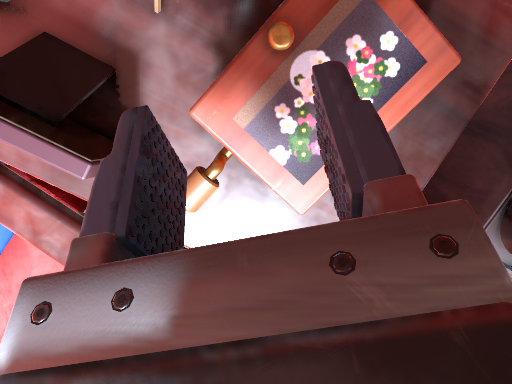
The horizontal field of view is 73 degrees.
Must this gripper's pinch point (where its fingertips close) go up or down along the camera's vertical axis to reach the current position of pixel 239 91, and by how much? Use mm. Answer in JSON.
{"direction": "up", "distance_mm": 34}

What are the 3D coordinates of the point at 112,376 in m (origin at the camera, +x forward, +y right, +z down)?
(0.059, -0.025, 0.032)

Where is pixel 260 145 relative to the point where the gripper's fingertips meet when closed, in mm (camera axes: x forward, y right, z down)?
(79, 8, -3)

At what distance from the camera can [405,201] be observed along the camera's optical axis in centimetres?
7.3

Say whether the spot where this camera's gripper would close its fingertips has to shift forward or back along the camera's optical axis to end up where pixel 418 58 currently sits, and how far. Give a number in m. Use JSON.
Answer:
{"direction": "forward", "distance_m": 0.067}

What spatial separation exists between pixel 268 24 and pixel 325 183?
3.86 inches

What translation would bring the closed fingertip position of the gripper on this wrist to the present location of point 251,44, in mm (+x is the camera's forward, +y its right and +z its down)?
(64, 3, -58)

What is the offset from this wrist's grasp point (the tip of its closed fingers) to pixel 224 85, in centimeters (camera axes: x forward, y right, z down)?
(7.0, -1.3, -3.7)

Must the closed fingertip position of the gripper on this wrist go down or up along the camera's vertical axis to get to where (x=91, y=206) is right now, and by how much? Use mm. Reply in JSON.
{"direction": "down", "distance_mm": 29}

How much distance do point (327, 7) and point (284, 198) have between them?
0.365ft

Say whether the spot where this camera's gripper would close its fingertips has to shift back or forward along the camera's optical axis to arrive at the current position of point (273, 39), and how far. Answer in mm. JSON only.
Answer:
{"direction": "forward", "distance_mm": 51}

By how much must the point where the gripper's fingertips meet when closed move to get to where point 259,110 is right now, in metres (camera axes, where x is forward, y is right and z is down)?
(0.073, 0.008, -0.023)

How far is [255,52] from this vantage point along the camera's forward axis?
0.636 feet

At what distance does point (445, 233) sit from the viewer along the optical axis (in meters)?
0.062

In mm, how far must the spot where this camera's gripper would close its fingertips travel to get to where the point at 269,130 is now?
79

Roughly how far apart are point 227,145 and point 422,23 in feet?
0.424

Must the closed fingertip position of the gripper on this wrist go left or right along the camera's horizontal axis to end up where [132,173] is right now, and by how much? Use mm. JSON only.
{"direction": "left", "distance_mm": 30}

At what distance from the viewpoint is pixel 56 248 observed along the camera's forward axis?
46.5 centimetres

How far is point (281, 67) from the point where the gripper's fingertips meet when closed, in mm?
84

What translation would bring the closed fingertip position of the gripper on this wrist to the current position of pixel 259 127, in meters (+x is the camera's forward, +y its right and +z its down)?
(0.076, 0.008, -0.014)
